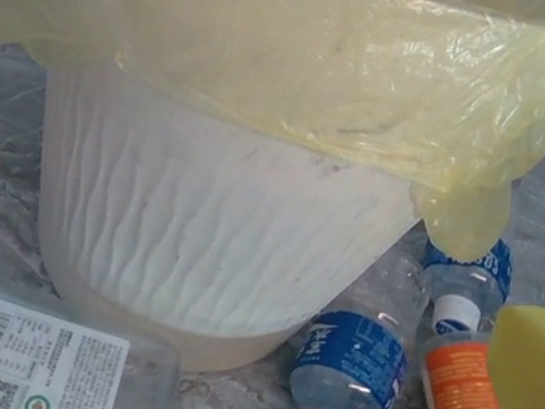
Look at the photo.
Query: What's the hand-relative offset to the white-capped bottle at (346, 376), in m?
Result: 0.087 metres to the right / 0.213 metres down / 0.177 metres forward
